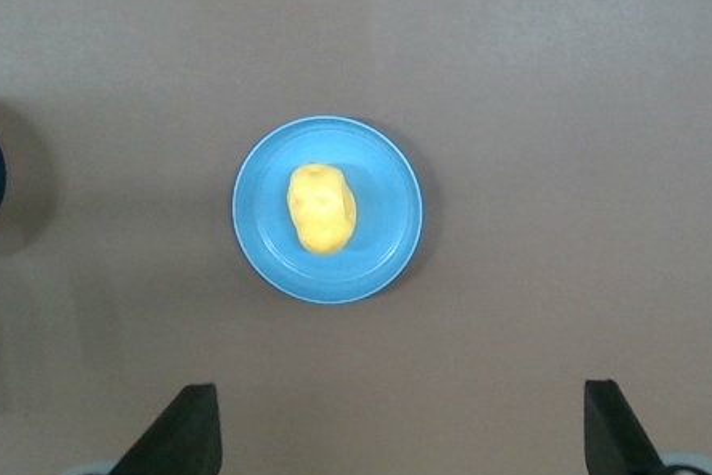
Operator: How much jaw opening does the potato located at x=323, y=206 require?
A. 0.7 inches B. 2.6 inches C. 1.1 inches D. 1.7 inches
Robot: B
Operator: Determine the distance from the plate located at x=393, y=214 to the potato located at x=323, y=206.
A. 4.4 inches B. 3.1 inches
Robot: B
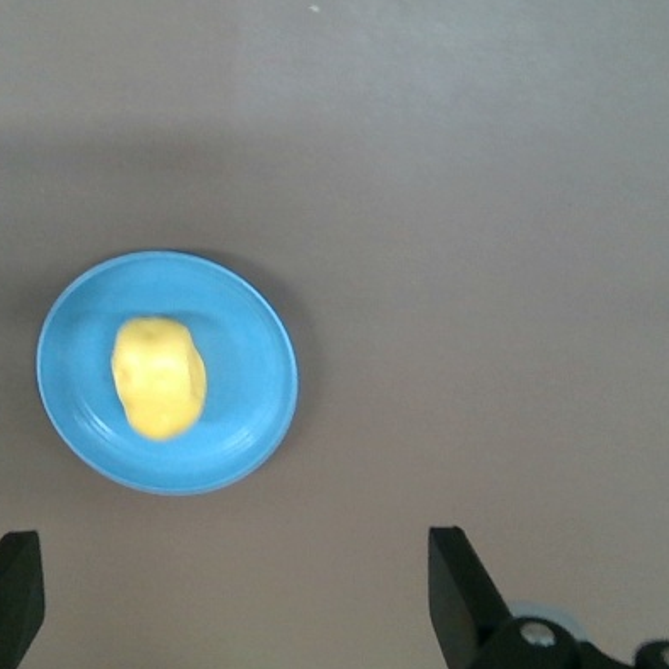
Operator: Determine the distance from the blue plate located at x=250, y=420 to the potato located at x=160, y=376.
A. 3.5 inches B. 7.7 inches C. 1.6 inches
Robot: A
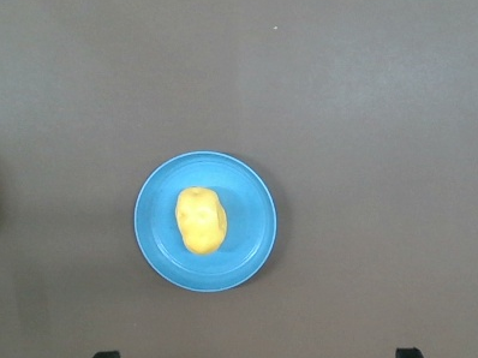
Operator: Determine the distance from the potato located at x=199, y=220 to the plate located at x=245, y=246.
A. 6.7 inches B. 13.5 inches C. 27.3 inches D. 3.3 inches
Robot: D
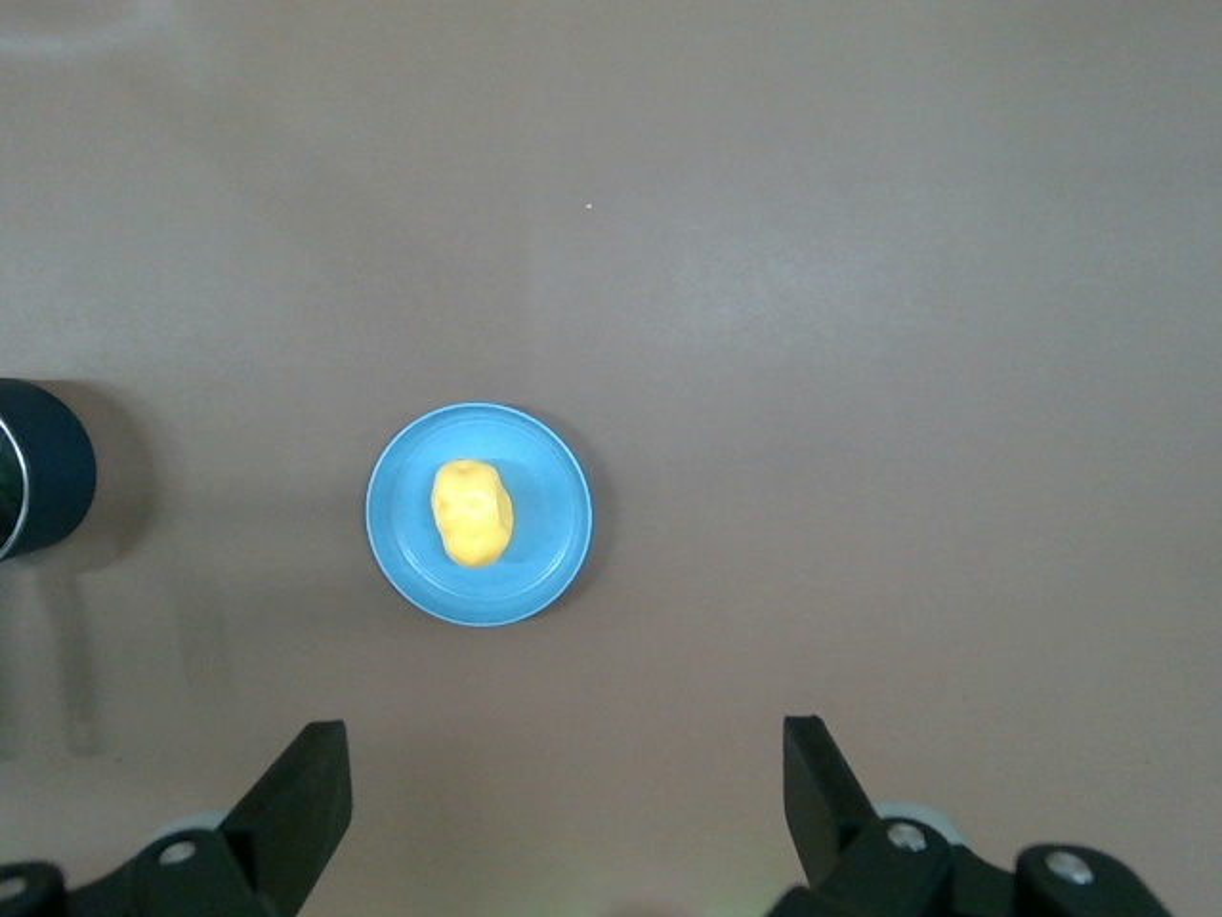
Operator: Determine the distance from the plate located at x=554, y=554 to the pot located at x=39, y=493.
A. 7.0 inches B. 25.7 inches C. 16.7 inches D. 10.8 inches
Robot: C
